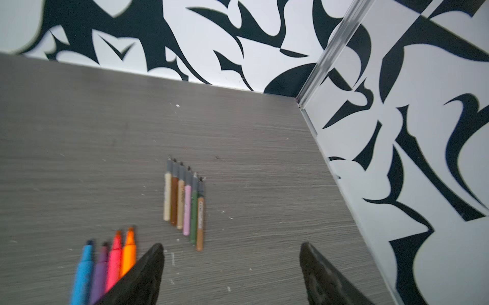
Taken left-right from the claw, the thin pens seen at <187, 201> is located 9.0 centimeters left.
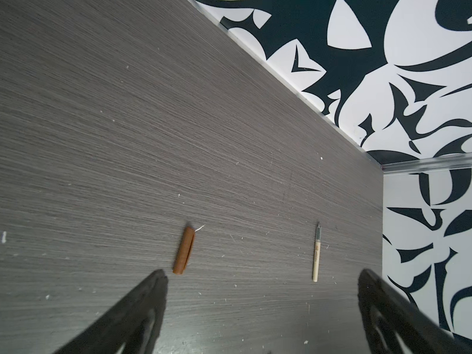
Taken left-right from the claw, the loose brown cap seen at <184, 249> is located 10.2 centimeters left.
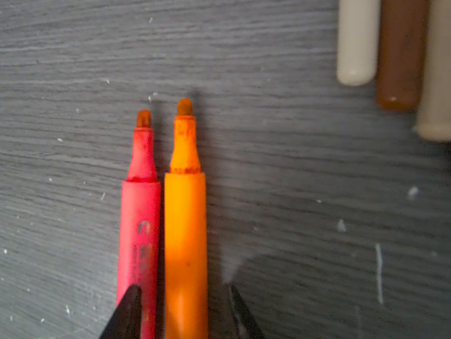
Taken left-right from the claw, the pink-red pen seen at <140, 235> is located 1.8 centimeters left.
